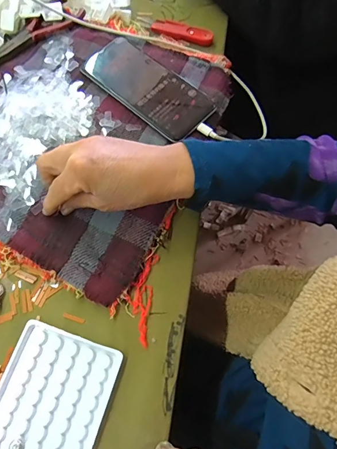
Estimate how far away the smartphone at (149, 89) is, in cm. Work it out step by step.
Opposite edges: (98, 51), (197, 126)
Physical span across the line of sight ≈ 14.8 cm
Span in pixels = √((197 − 98)² + (126 − 51)²) = 124 px
Focal length ≈ 350 px
Distance from the camera = focal length × physical span ÷ span in pixels = 350 × 14.8 ÷ 124 = 41.8 cm
